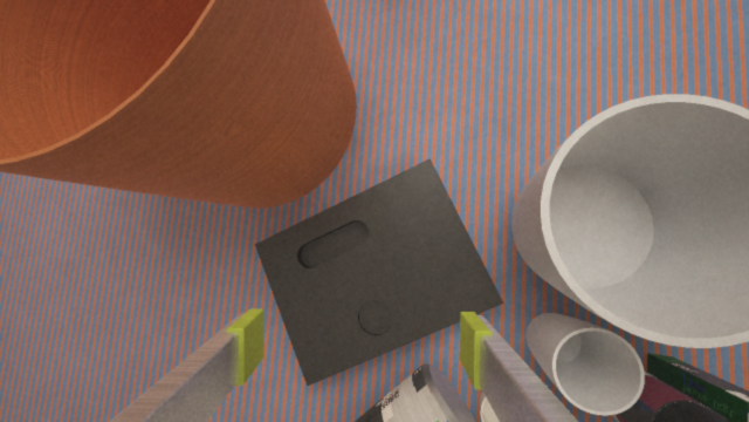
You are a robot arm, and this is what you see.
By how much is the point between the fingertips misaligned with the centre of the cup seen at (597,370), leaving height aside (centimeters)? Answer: roughly 14.8 cm
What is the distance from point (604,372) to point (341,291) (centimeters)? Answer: roughly 21.6 cm
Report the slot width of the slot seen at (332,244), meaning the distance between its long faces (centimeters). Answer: roughly 2.5 cm
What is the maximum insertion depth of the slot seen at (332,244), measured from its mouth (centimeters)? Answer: roughly 1.0 cm
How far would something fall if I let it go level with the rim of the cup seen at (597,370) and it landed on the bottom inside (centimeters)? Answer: roughly 6.2 cm
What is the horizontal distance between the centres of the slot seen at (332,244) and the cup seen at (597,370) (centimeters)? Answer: roughly 21.5 cm
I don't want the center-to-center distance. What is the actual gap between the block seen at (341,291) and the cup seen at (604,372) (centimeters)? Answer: roughly 3.1 cm
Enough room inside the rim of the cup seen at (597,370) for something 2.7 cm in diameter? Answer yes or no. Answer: yes
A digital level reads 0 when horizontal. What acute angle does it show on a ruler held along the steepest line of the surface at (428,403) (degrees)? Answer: roughly 36 degrees
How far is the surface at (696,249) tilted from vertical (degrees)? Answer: roughly 8 degrees
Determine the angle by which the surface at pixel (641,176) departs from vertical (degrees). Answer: roughly 9 degrees
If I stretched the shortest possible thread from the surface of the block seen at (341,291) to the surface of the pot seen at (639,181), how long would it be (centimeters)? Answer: roughly 3.3 cm
